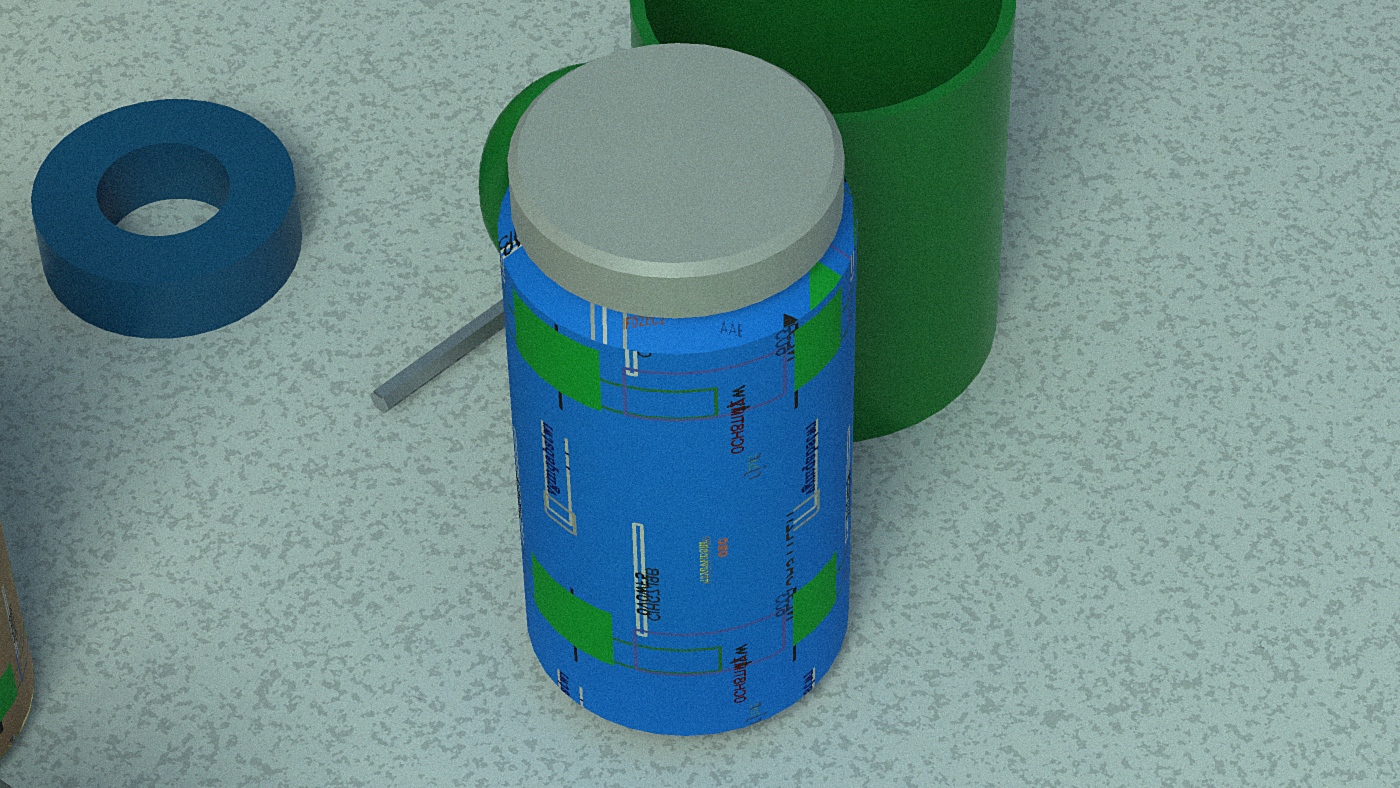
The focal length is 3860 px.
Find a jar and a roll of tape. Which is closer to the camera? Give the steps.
Jar: pixel (681, 384), depth ≈ 74.7 cm
Roll of tape: pixel (178, 266), depth ≈ 90.8 cm
Depths: 74.7 < 90.8
Answer: jar
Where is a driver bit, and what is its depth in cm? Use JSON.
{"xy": [439, 358], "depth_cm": 90.6}
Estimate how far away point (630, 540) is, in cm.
78.4
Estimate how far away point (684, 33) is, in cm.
88.9
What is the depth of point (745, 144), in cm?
75.1
